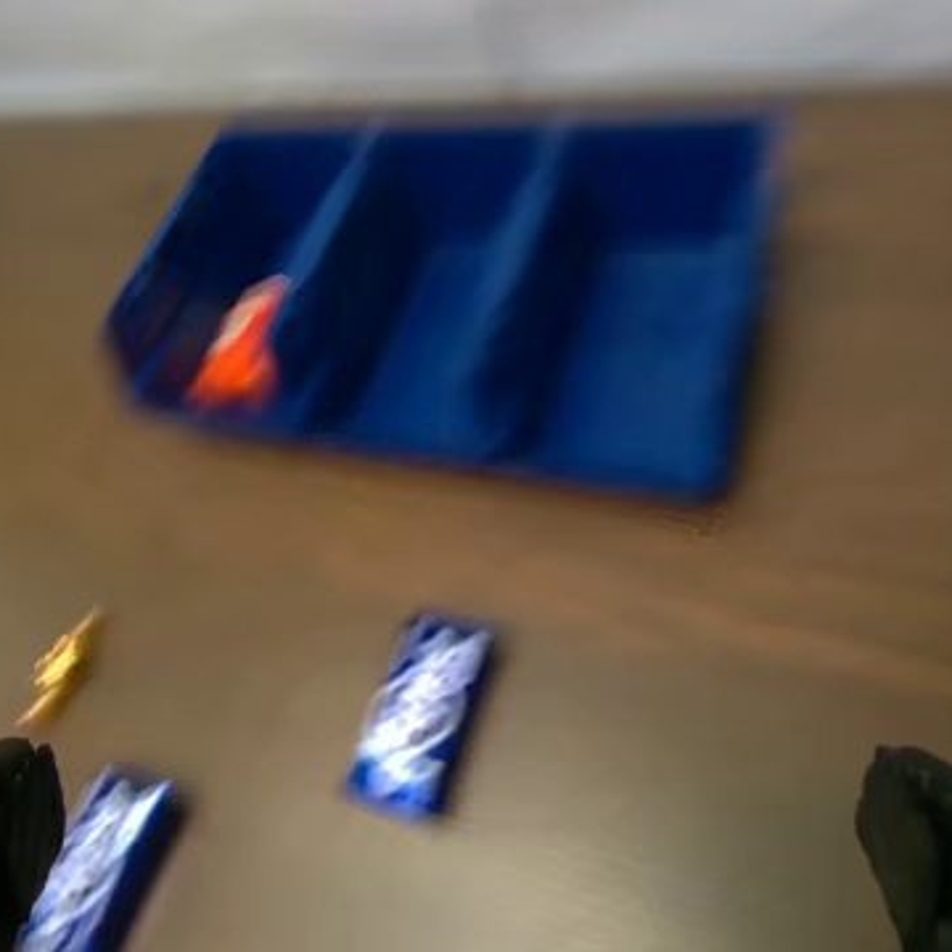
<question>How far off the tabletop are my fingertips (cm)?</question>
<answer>24.6</answer>
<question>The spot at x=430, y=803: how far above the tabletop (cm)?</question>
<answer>1.8</answer>
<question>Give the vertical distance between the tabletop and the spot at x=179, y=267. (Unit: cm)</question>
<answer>6.6</answer>
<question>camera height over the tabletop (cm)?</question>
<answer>34.3</answer>
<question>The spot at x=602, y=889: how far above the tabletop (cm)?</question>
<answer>0.0</answer>
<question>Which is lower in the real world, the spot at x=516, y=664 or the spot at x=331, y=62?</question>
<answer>spot at x=516, y=664</answer>
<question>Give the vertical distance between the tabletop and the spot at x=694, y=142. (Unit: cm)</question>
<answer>7.4</answer>
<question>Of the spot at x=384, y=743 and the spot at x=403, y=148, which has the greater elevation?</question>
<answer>spot at x=403, y=148</answer>
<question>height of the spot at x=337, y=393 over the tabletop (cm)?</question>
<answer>2.5</answer>
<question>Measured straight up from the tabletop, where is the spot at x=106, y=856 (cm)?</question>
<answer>2.5</answer>
